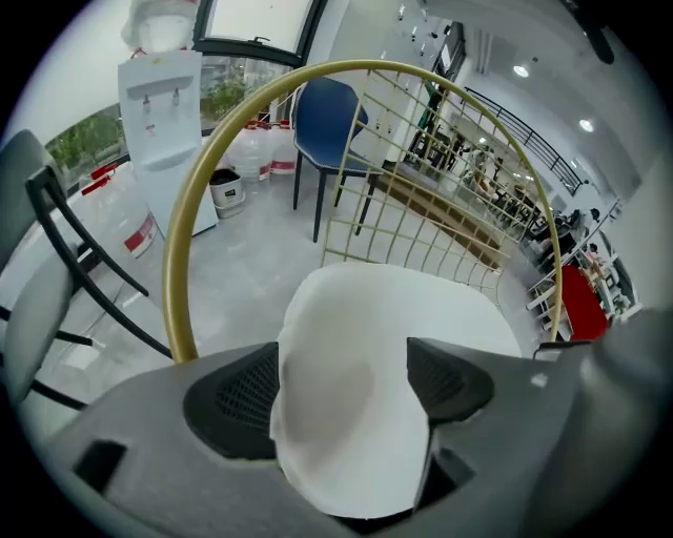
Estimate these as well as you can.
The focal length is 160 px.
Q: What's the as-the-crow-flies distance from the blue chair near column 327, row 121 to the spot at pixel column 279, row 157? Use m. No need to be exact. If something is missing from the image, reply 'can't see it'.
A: around 0.40 meters
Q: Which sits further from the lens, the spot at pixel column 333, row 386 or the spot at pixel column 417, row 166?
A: the spot at pixel column 417, row 166
